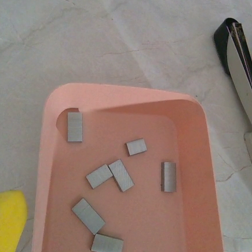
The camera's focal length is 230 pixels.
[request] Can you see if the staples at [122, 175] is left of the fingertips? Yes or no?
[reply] yes
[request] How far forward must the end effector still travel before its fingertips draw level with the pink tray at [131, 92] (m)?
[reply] 0.107 m
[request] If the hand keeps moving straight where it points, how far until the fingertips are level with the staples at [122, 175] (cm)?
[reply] 8.6 cm
